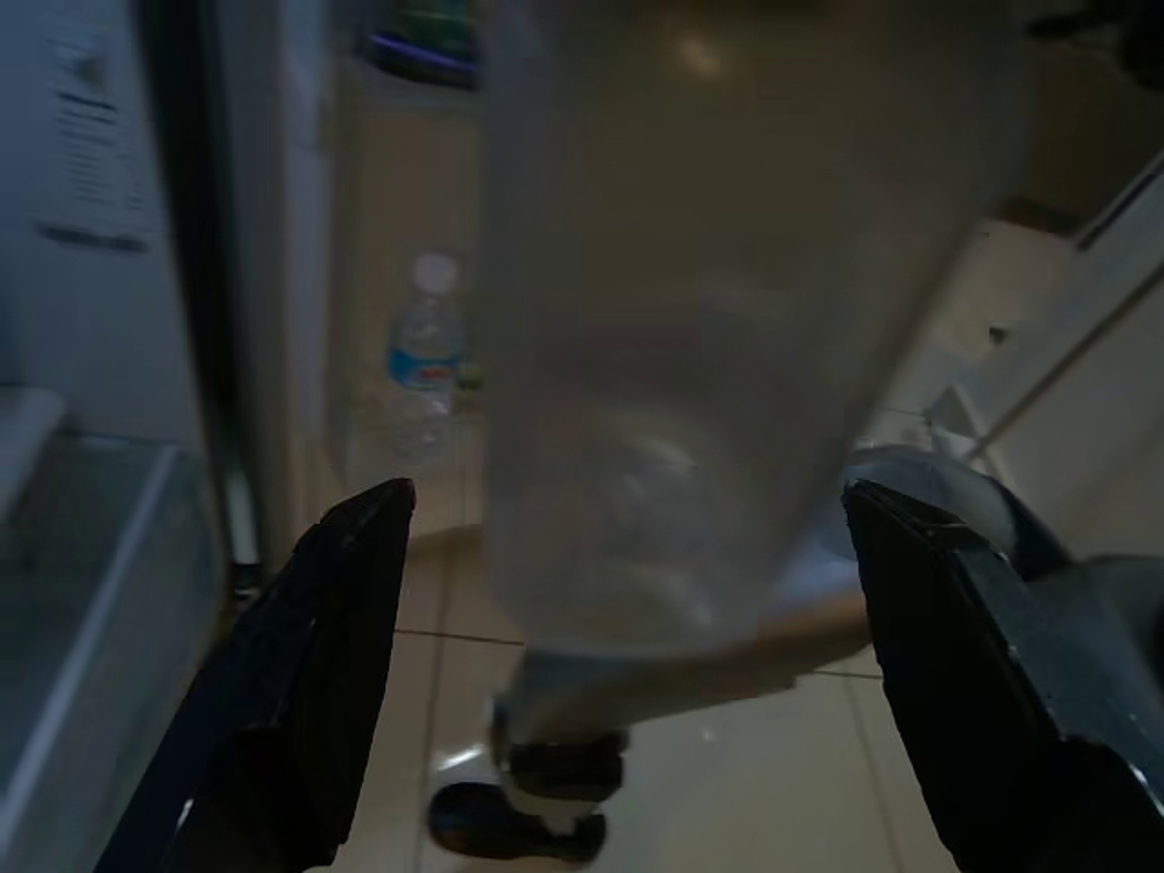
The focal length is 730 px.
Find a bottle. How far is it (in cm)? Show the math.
Location: (426, 341)
Edges: (387, 360), (458, 366)
Size in pixels = √((458 - 387)² + (366 - 360)²) = 71 px
True size ≈ 5.8 cm
Depth = focal length × true size / size in pixels = 730 × 5.8 / 71 = 59.6 cm
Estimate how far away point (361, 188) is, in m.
0.48
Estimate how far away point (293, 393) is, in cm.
59.0
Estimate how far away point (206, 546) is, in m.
0.71
